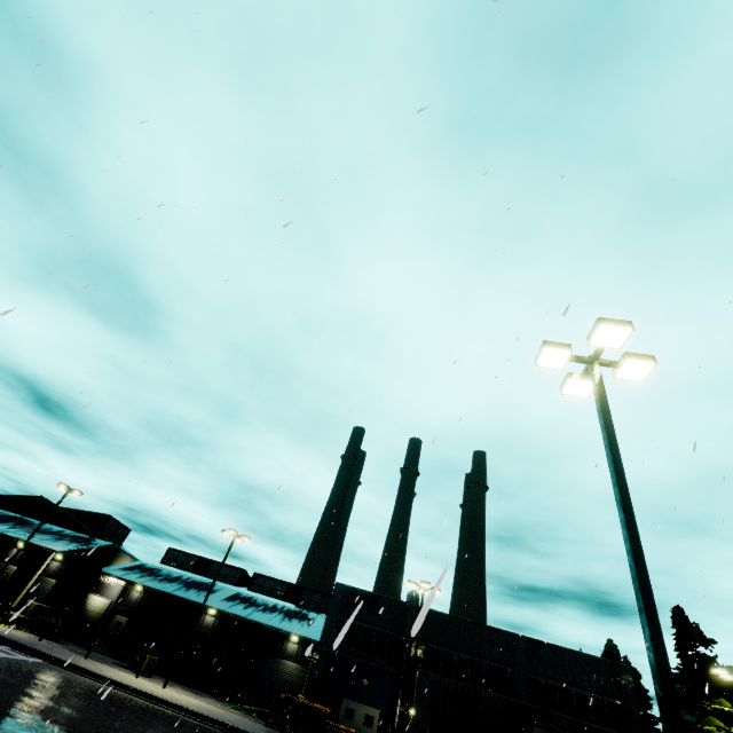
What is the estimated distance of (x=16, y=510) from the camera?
4166cm

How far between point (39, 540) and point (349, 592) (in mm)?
29558

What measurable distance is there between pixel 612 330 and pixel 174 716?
84.6ft

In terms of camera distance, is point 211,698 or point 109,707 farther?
point 211,698

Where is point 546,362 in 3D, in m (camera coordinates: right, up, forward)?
(4.46, 0.10, 9.05)

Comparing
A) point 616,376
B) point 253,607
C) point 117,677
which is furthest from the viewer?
point 253,607

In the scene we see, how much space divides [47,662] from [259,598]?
21815 mm

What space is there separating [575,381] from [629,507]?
3.66 meters

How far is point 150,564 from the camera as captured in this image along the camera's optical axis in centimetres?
4272

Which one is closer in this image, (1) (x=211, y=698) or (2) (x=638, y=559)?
(2) (x=638, y=559)

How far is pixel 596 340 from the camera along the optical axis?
8.26m

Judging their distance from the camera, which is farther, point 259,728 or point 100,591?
point 100,591

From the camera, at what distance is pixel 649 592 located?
5477 millimetres

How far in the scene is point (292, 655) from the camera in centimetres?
3672

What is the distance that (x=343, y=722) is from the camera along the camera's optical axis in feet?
92.3

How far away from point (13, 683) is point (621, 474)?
73.4 ft

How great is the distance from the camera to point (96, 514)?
41.5 m

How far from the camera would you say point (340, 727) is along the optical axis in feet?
73.8

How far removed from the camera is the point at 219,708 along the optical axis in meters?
24.9

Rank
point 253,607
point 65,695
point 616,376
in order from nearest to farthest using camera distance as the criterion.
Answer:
point 616,376 → point 65,695 → point 253,607

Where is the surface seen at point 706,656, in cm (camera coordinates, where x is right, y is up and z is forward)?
(2357, -2015, 2544)

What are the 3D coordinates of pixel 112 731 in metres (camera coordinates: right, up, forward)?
(-8.71, -12.52, 12.58)

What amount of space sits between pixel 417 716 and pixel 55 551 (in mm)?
32794
